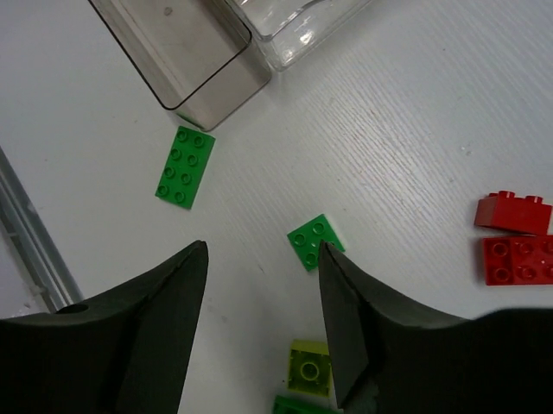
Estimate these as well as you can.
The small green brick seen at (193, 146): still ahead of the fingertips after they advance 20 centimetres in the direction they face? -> No
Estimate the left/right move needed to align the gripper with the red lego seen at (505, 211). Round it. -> Right: 15 centimetres
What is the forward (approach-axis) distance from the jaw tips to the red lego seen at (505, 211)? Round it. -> 5 centimetres
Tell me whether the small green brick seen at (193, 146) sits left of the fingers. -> Yes
